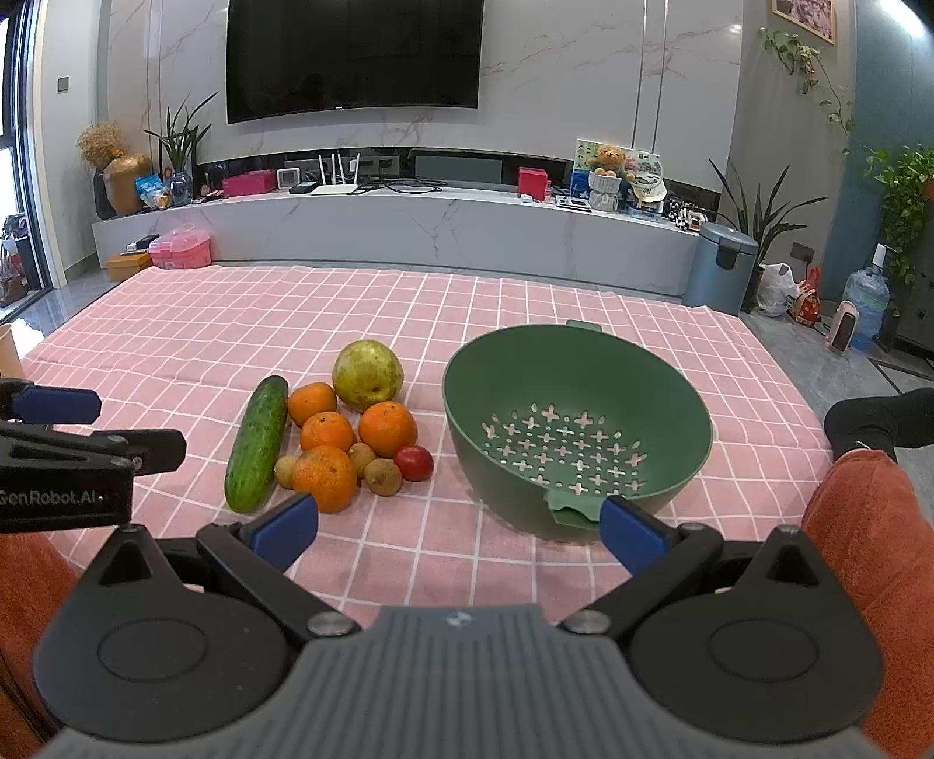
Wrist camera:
If the green colander is towed to the right on screen, is it being pulled toward the small brown fruit at (384,478)? Format: JSON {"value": "no"}
Which way would a fan aimed from the green colander at the small brown fruit at (384,478) push the air, left or right as seen by the camera? Format: JSON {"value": "left"}
